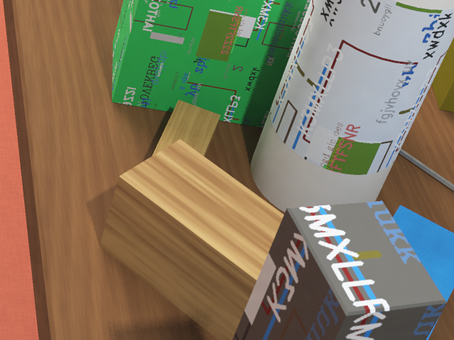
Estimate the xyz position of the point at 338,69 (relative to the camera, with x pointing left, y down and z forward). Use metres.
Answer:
(-0.057, -0.051, 0.606)

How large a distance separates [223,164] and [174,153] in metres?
0.086

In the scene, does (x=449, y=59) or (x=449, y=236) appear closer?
(x=449, y=236)

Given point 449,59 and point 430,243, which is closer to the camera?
point 430,243

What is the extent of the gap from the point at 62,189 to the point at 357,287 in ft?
0.957

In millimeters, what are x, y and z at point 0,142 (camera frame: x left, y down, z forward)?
(367, -44, 1926)

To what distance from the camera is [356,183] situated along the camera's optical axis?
0.651 m

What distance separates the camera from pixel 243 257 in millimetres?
561

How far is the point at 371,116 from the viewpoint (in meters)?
0.618

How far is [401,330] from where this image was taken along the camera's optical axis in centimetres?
38.3

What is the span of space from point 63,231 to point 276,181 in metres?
0.126

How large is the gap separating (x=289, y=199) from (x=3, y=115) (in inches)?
54.39

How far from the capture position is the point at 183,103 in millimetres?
689

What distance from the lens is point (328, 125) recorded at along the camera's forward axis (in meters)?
0.626

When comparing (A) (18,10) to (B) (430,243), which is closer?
(B) (430,243)

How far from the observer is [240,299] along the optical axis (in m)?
0.563

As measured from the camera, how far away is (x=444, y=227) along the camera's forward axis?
0.698 metres

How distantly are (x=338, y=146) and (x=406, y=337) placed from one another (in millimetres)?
254

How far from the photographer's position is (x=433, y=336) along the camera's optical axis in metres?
0.627

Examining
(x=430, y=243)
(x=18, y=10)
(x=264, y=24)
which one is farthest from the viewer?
(x=18, y=10)

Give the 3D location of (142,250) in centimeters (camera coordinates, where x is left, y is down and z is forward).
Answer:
(4.2, 4.0, 59.2)

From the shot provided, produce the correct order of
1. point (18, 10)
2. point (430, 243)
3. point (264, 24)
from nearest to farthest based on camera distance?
point (430, 243) → point (264, 24) → point (18, 10)
